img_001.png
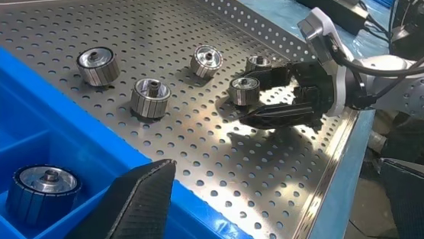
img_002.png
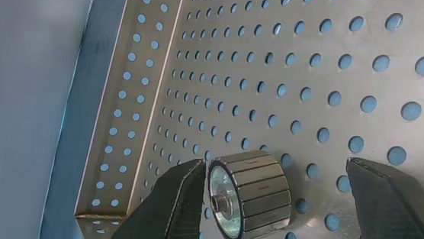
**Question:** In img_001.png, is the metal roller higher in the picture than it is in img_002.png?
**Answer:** yes

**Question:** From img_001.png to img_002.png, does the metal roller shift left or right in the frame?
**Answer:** right

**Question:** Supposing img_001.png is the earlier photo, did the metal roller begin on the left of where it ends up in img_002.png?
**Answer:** yes

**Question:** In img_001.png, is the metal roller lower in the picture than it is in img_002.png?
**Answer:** no

